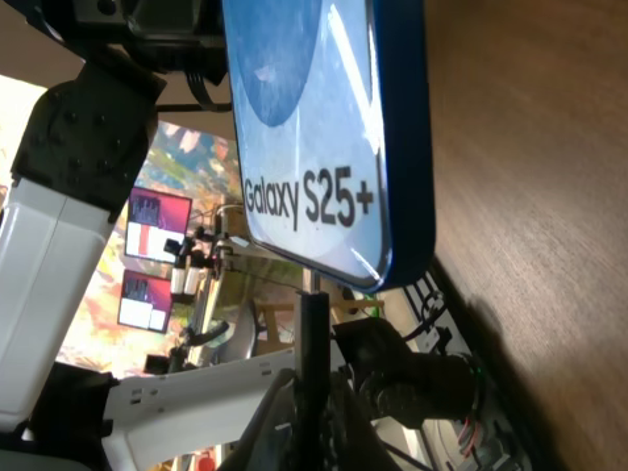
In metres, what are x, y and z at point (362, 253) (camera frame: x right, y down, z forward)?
(0.007, 0.003, 0.060)

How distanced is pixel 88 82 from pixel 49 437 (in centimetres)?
24.7

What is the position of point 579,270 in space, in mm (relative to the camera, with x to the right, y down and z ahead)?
(230, 30, 364)

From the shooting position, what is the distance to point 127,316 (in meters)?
2.843

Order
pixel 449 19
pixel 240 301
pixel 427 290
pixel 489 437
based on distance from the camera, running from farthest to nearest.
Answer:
pixel 240 301 > pixel 449 19 > pixel 427 290 > pixel 489 437

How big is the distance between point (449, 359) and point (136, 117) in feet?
1.142

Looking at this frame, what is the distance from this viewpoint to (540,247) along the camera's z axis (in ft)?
1.334

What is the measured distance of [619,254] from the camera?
33.4 cm

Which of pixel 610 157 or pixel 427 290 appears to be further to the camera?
pixel 427 290

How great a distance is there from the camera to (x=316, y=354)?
8.6 cm

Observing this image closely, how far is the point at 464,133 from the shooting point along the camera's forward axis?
54.7 centimetres

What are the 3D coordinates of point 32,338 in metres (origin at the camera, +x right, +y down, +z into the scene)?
(-0.176, 0.064, 0.266)

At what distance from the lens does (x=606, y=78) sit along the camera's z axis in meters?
0.372

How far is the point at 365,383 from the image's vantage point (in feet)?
1.165

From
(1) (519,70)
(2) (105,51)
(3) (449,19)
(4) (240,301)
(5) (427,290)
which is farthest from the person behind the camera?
(4) (240,301)

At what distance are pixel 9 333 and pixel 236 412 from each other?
16.6 cm

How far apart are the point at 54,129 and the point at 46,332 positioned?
0.129 meters

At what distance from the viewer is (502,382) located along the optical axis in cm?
42.0

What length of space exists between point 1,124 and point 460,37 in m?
2.561

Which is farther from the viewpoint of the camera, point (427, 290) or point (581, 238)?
point (427, 290)

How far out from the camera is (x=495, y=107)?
1.638 ft

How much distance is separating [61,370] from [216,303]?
190.9 cm
